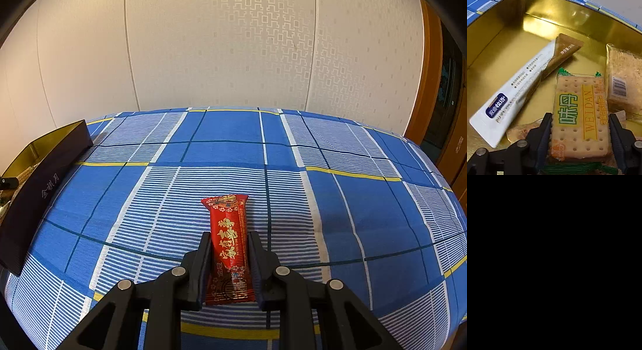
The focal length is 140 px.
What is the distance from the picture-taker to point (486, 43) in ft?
0.59

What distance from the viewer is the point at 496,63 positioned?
17.4 centimetres

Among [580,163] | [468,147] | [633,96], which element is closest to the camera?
[580,163]

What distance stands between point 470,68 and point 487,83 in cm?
3.6

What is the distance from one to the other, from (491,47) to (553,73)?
0.324ft

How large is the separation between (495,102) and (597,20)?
17.9 centimetres

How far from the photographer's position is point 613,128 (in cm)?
8.8

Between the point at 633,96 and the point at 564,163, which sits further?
the point at 633,96

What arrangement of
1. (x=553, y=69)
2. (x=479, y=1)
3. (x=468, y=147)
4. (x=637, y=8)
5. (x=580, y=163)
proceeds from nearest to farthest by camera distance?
1. (x=580, y=163)
2. (x=468, y=147)
3. (x=553, y=69)
4. (x=479, y=1)
5. (x=637, y=8)

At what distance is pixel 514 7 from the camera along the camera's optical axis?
0.20 metres

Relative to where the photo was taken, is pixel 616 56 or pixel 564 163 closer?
pixel 564 163

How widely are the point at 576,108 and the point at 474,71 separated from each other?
0.14 m

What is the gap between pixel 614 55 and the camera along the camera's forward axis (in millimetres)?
176

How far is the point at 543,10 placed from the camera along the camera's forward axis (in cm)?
20.6

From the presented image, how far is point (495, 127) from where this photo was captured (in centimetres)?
12.6

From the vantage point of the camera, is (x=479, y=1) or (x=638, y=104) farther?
(x=479, y=1)

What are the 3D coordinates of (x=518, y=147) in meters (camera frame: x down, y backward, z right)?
(0.035, -0.075, -0.022)

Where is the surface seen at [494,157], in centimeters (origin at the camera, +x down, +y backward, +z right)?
(4.2, -7.3, -3.8)

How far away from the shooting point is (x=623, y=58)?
0.575ft

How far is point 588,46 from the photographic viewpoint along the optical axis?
20.9 centimetres

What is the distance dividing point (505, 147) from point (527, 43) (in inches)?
5.52

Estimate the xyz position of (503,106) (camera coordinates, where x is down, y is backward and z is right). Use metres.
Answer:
(0.020, -0.137, -0.052)

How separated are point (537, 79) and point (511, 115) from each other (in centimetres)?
4.9
